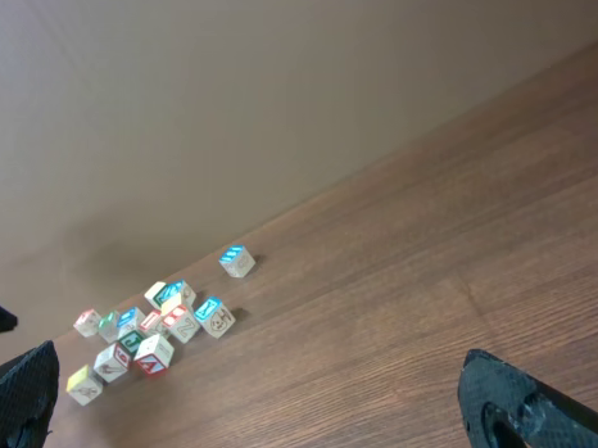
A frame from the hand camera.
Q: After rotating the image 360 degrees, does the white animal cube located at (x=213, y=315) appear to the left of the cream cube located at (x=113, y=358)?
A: No
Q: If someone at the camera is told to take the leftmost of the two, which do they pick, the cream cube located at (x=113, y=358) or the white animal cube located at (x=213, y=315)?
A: The cream cube
